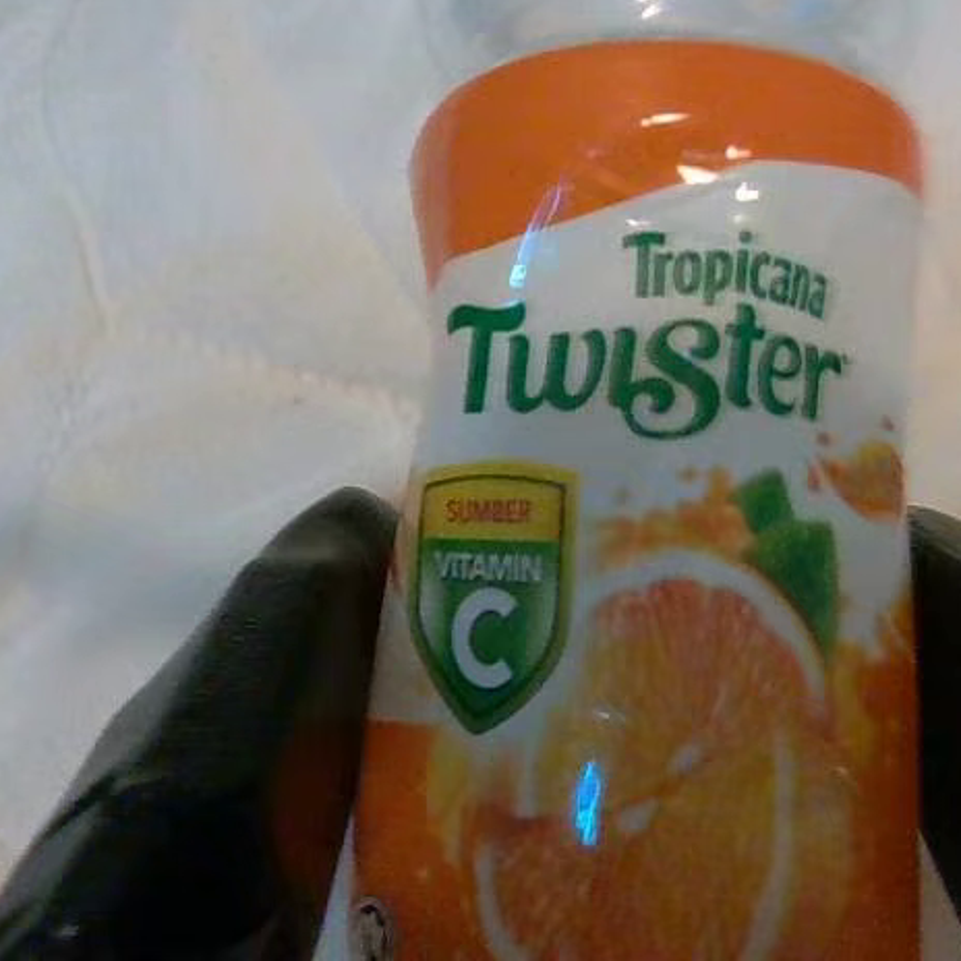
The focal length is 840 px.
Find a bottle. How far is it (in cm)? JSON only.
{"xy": [665, 506], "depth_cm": 6.9}
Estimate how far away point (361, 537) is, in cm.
8.2
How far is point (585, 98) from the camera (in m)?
0.07
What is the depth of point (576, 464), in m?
0.07
